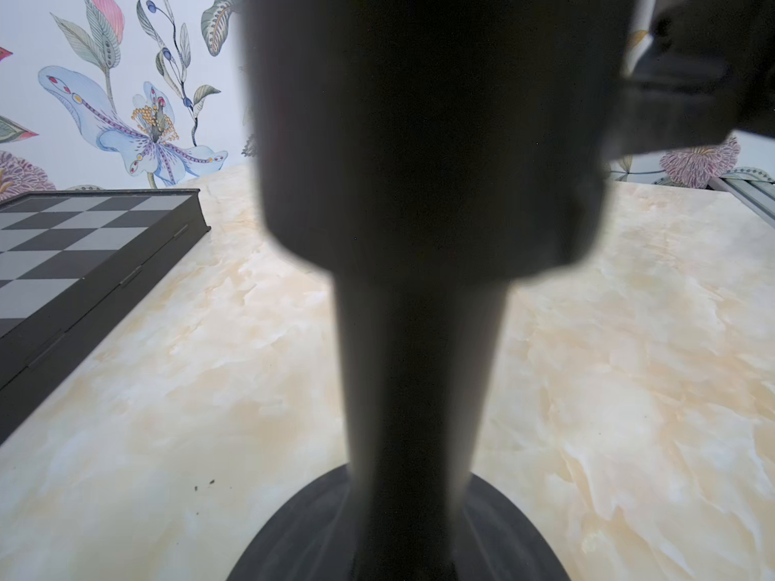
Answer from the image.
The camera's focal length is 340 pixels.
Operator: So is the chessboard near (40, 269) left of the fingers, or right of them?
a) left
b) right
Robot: a) left
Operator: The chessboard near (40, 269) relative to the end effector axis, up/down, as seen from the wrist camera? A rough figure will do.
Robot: 0.01 m up.
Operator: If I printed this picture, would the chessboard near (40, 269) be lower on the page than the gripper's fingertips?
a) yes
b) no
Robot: b) no
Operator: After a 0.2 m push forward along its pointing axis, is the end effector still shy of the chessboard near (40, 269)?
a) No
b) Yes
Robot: a) No
